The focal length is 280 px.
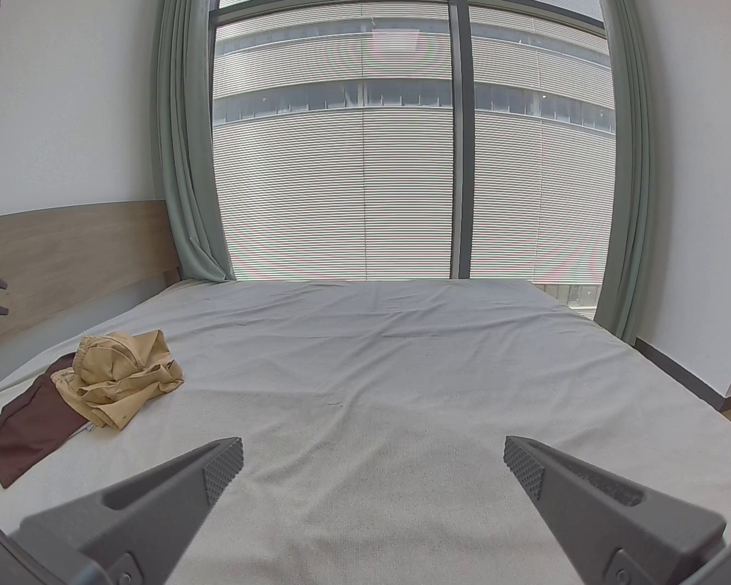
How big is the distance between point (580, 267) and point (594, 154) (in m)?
0.66

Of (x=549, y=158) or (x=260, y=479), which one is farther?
(x=549, y=158)

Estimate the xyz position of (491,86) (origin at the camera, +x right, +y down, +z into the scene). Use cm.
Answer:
(64.9, -106.9, 120.2)

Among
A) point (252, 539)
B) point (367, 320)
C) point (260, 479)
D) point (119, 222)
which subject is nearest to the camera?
point (252, 539)

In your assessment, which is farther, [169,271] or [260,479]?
[169,271]

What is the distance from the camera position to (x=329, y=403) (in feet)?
1.73

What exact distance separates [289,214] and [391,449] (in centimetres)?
136.1

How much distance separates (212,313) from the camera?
1005 mm

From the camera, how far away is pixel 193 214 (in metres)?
1.36

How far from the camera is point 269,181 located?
1.45 metres

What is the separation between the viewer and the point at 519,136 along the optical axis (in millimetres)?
1259

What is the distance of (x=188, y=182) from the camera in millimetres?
1311

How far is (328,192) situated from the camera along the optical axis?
147.9 centimetres

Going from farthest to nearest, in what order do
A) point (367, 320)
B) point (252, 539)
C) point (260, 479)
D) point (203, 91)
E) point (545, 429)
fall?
1. point (203, 91)
2. point (367, 320)
3. point (545, 429)
4. point (260, 479)
5. point (252, 539)

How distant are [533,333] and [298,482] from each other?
763 mm

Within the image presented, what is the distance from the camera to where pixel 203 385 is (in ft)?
1.91

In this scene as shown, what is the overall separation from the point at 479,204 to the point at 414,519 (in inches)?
55.45

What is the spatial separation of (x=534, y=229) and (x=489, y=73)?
0.86m

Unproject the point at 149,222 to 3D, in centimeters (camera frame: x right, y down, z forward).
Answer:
(-113.6, -36.9, 126.1)

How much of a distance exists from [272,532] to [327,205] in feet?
4.74

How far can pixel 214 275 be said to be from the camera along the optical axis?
1.46 m

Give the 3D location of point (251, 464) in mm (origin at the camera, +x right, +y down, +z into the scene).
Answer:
(-180, 267, 385)

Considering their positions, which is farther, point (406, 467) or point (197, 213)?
point (197, 213)
